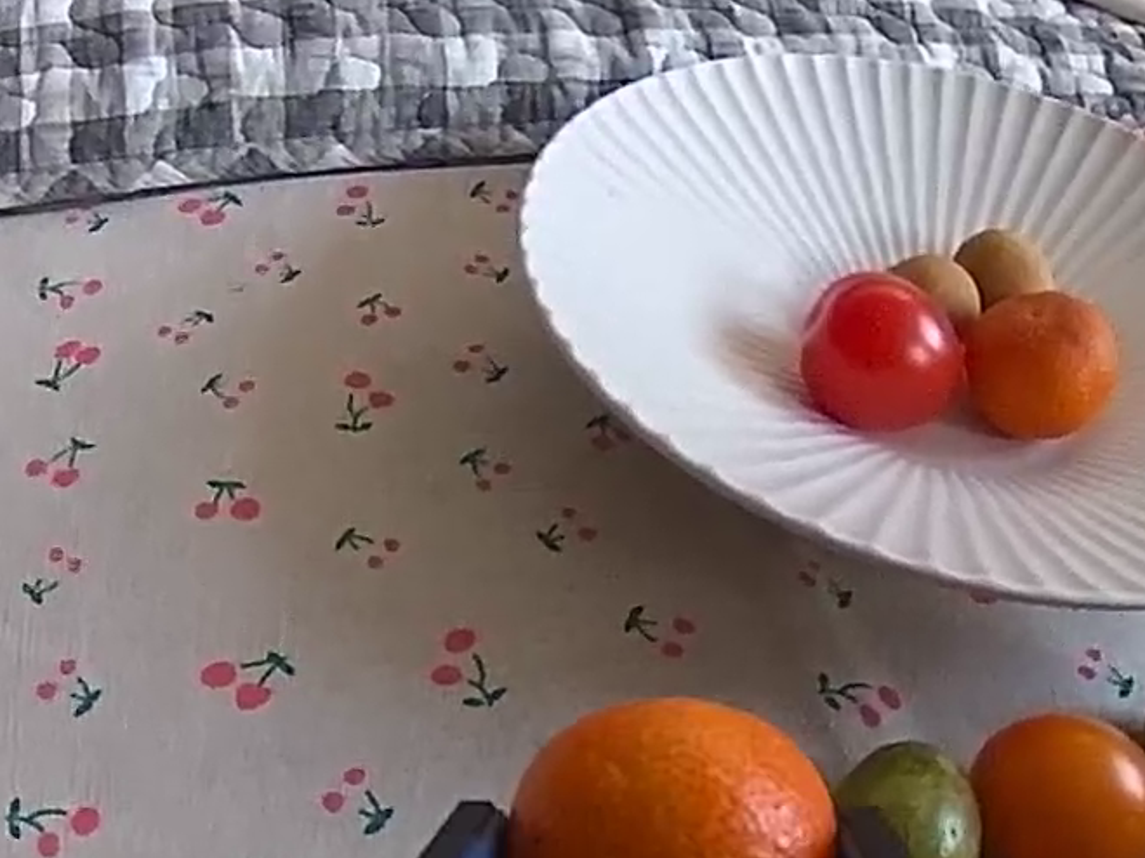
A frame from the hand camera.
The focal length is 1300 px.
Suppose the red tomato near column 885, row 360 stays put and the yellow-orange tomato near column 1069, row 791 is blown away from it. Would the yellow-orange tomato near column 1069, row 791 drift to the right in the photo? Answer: Yes
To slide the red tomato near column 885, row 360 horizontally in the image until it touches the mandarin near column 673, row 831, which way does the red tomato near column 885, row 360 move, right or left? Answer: Left
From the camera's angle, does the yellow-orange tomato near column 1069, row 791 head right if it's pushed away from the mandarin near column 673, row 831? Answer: Yes
